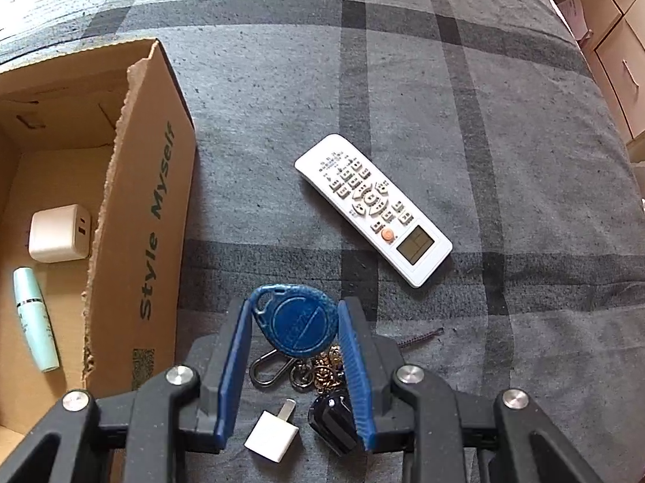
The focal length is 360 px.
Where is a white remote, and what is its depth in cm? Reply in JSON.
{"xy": [374, 209], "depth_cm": 25.9}
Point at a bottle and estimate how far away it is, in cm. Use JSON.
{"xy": [37, 319], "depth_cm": 21.8}
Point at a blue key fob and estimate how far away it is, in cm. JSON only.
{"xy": [299, 324], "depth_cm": 11.7}
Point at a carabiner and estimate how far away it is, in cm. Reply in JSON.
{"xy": [270, 372], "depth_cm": 23.5}
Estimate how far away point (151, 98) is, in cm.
18.9
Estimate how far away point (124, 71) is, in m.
0.210
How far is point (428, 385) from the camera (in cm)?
7.2
